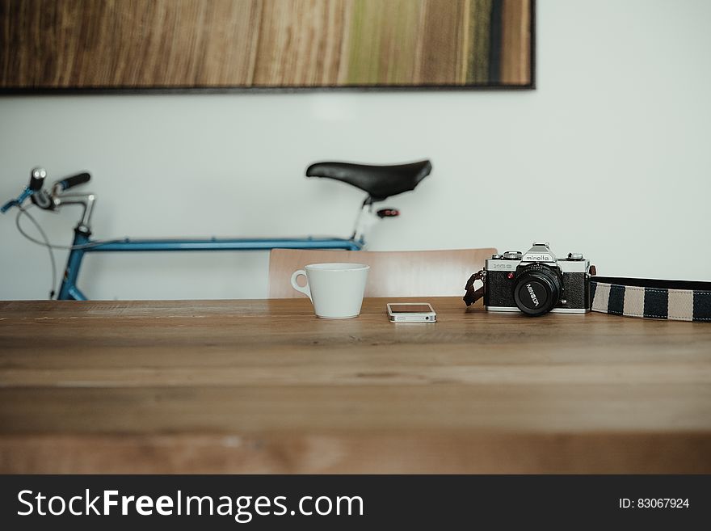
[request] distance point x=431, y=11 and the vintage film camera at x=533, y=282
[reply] 125.3 cm
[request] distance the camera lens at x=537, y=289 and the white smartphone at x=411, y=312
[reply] 16.7 cm
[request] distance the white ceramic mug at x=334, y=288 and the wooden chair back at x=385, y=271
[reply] 39.0 cm
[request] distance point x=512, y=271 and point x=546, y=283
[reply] 5.5 cm
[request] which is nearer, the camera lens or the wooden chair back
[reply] the camera lens
